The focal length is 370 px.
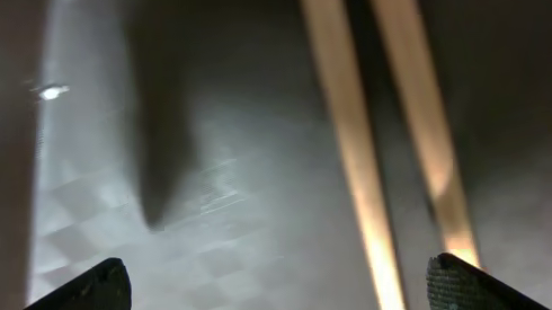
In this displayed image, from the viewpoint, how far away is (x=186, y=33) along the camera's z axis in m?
0.081

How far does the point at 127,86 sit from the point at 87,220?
46 millimetres

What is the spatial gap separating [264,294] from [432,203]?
0.062 metres

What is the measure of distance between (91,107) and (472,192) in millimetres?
105

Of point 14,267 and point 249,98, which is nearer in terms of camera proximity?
point 249,98

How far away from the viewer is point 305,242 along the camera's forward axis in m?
0.113

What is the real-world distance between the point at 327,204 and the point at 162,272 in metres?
0.058

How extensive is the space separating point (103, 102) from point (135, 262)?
2.13 inches

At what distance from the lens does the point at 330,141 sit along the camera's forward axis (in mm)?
95

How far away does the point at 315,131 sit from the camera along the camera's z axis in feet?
0.308

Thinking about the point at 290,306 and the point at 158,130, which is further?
the point at 290,306

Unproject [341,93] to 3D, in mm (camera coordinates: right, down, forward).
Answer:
(16, -15, 89)

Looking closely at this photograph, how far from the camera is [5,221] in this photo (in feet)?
0.353

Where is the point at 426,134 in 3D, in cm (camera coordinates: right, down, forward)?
(3.9, -0.5, 9.5)

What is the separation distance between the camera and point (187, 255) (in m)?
0.115

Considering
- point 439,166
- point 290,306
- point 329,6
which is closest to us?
point 329,6

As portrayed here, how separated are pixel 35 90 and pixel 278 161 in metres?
0.062

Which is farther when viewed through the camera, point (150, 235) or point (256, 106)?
point (150, 235)

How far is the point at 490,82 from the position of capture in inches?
3.45

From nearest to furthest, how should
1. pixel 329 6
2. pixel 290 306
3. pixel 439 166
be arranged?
pixel 329 6
pixel 439 166
pixel 290 306

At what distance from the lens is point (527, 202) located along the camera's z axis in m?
0.106

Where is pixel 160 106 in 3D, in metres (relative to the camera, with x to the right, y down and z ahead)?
(-0.028, -0.012, 0.090)

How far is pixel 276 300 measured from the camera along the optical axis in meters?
0.126
